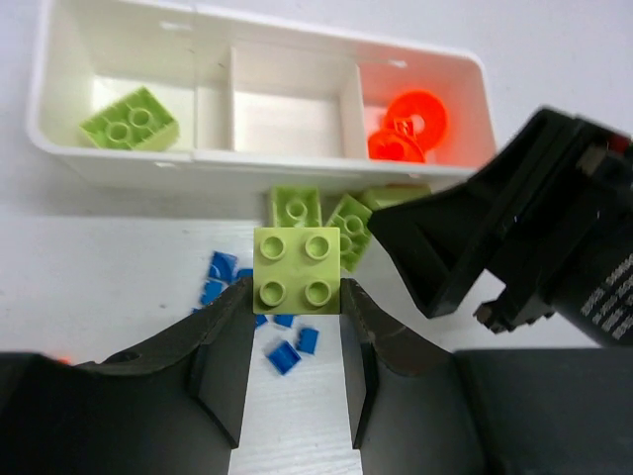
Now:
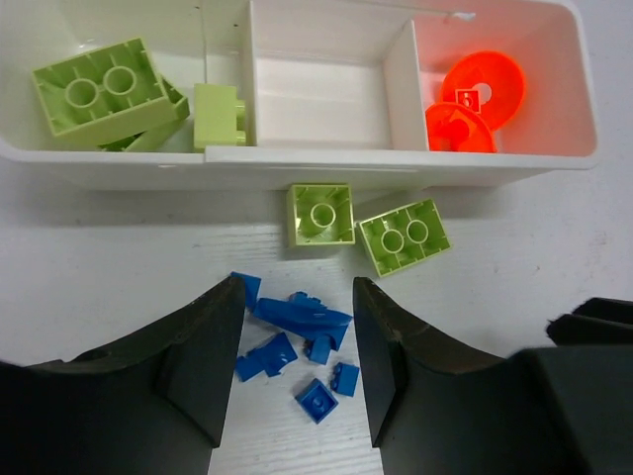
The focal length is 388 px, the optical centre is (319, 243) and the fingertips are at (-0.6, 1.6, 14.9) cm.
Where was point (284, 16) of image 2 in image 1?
[257, 59]
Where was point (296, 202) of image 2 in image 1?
[275, 199]
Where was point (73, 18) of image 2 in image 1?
[93, 55]
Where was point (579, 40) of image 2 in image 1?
[483, 83]
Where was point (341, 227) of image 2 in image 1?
[311, 219]
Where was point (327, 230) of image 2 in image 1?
[299, 221]
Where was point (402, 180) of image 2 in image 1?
[354, 184]
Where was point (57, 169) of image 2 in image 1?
[78, 162]
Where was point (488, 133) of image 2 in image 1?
[420, 153]
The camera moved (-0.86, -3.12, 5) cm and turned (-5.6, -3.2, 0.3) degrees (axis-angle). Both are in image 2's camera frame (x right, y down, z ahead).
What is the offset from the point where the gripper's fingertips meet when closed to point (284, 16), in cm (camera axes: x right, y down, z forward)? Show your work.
In image 1: (257, 59)
Lens distortion: small
Corrected for the turn = (257, 59) rotated by (5.6, 3.2, -0.3) degrees = (275, 12)
Shift in x = 275 − 284 = -9 px, too small to triangulate
Estimated depth ≈ 19.8 cm
Right of the camera = (x − centre x) × depth / focal length = (284 − 319) × 19.8 / 388 = -1.8 cm
Down from the camera = (y − centre y) × depth / focal length = (16 − 243) × 19.8 / 388 = -11.6 cm
Offset = (right, down, depth) − fingertips = (-1.8, -11.6, 19.8) − (-0.6, 1.6, 14.9) = (-1.2, -13.2, 4.9) cm
Would closing now pinch that exact spot? no
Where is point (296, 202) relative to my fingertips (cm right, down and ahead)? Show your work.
In image 1: (275, 199)
Lens distortion: small
Corrected for the turn = (275, 199) rotated by (5.6, 3.2, -0.3) degrees = (296, 161)
Shift in y = 161 − 202 = -41 px
Pixels from centre = 161 − 243 = -82 px
Depth = (focal length × move down − pixels from centre × move ahead) / shift = (388 × (-3.12) − (-82) × 5) / (-41) = (-1210.56 − (-410)) / (-41) = -800.56 / (-41) = 19.5 cm
Right of the camera = (x − centre x) × depth / focal length = (296 − 319) × 19.5 / 388 = -1.2 cm
Down from the camera = (y − centre y) × depth / focal length = (202 − 243) × 19.5 / 388 = -2.1 cm
Offset = (right, down, depth) − fingertips = (-1.2, -2.1, 19.5) − (-0.6, 1.6, 14.9) = (-0.6, -3.7, 4.6) cm
Would closing now pinch that exact spot? no
